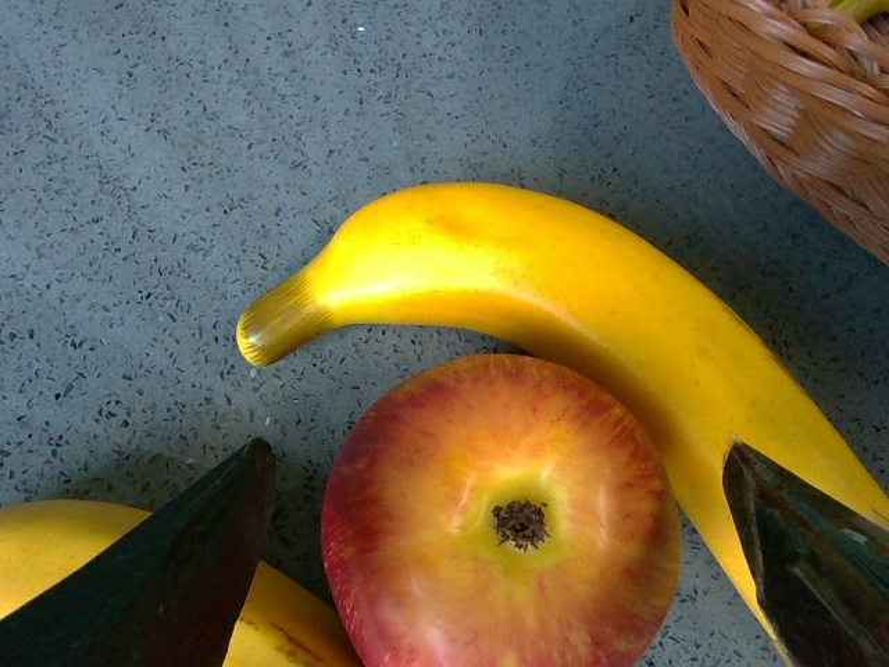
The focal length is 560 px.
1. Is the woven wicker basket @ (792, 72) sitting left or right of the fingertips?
Right
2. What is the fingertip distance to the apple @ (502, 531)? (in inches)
0.6 inches
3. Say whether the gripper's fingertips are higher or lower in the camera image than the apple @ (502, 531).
Higher
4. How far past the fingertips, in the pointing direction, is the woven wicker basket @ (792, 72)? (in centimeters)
7.3 centimeters
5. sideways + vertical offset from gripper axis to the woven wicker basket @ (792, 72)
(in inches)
3.0 inches right / 2.3 inches up
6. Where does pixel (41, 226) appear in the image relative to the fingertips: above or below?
Above
